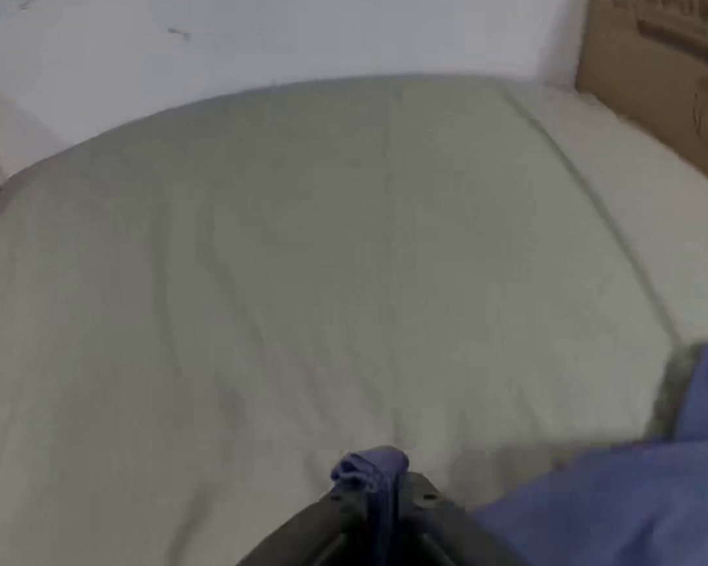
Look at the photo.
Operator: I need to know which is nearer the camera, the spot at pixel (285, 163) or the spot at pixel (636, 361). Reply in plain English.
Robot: The spot at pixel (636, 361), by the look of it.
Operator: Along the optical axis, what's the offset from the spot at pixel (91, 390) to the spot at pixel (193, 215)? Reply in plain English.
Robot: The spot at pixel (193, 215) is 139 millimeters farther back.
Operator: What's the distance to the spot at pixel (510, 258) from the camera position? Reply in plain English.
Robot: Somewhere near 264 millimeters.
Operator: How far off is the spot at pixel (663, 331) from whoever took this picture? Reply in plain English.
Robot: That's 203 millimeters.
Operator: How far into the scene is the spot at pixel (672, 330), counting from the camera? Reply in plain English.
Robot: The depth is 203 millimeters.
